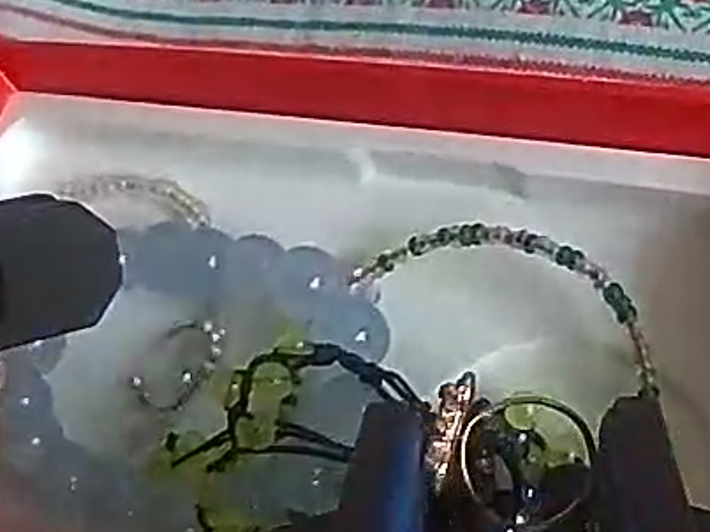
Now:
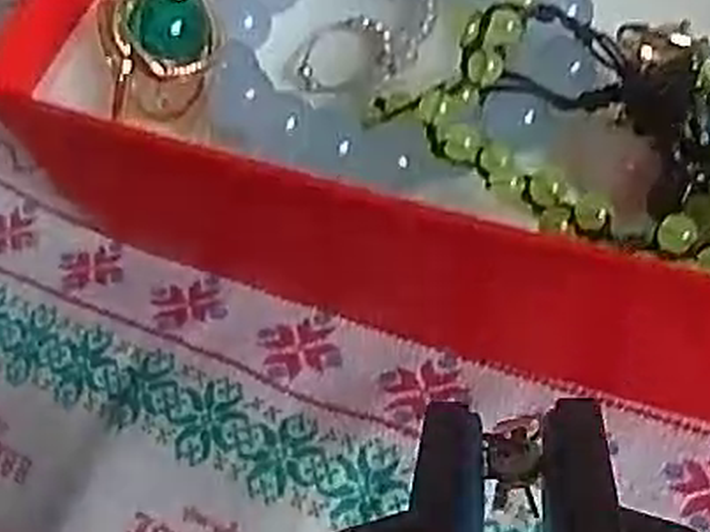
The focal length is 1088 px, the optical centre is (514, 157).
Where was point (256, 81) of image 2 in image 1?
[42, 424]
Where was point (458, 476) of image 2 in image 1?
on the gripper
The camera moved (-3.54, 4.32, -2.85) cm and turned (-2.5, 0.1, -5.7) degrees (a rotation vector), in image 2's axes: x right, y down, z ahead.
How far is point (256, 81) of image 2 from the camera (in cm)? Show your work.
Same point in image 1: (42, 424)
Lens distortion: too large to triangulate
Depth ≈ 19.4 cm
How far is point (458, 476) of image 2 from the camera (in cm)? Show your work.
Same point in image 1: it moves with the camera, so can't triangulate
Depth ≈ 10.3 cm
